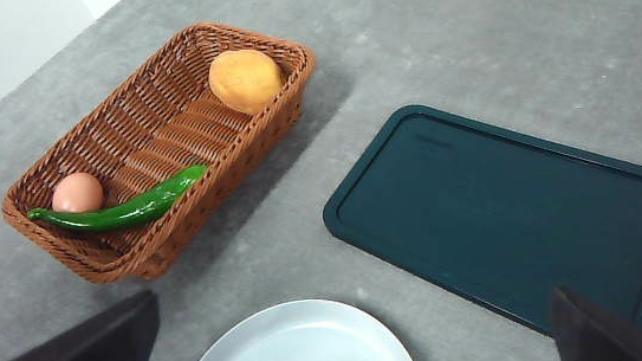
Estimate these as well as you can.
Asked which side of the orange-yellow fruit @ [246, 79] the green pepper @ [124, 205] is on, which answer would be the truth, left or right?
left
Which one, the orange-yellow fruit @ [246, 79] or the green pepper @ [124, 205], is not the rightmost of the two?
the green pepper
